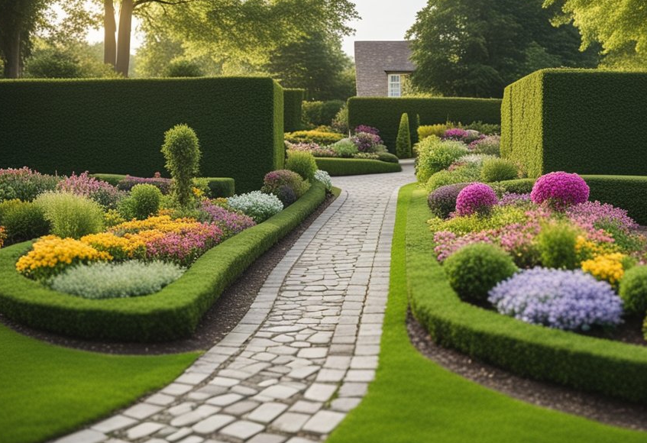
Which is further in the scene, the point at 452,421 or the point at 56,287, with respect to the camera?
the point at 56,287

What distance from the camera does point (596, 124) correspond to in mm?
13855

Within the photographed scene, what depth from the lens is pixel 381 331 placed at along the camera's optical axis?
20.6ft

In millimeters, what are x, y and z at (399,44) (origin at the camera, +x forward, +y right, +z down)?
(49315, 6691, -15586)

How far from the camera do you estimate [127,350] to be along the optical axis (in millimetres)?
6140

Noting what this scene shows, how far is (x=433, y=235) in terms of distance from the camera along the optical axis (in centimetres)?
945

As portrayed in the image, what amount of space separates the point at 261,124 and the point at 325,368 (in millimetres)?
11450

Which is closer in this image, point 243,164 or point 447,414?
point 447,414

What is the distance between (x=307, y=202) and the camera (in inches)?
572

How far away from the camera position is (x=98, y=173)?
52.5 feet

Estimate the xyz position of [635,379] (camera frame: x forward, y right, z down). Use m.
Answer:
(4.33, 2.46, 1.24)

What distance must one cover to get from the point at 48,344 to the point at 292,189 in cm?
922

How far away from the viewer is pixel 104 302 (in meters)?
6.59

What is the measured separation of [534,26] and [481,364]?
42.4m

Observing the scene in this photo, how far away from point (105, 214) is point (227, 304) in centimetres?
488

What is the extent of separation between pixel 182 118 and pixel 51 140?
3.97 metres

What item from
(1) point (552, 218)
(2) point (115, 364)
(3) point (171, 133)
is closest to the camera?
(2) point (115, 364)

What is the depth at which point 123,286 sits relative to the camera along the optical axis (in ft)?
23.0

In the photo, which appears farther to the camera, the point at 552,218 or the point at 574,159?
the point at 574,159

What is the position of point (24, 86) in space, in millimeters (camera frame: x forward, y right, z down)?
(16957, -8648, -3924)

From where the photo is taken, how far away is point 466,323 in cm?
535

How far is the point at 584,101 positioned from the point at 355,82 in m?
38.4

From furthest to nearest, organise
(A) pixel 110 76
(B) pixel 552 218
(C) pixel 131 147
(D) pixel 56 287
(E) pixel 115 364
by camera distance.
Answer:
(A) pixel 110 76, (C) pixel 131 147, (B) pixel 552 218, (D) pixel 56 287, (E) pixel 115 364
